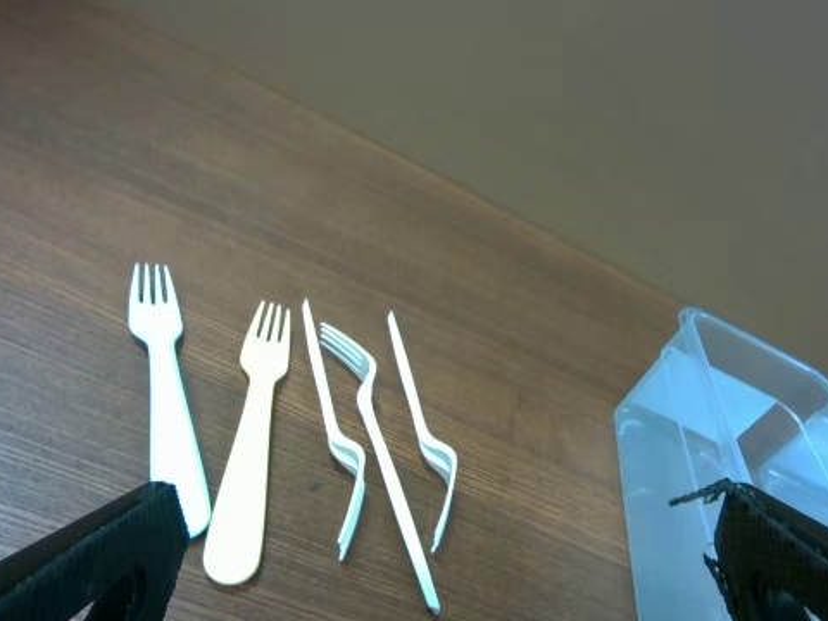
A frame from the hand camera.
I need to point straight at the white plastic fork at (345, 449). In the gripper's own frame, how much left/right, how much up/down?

left: 5.5 centimetres, down: 11.8 centimetres

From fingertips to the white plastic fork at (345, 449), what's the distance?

20.3 centimetres

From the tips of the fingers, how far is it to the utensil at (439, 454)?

22.3 centimetres

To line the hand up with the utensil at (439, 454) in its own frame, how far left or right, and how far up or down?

left: 0.8 centimetres, down: 13.7 centimetres

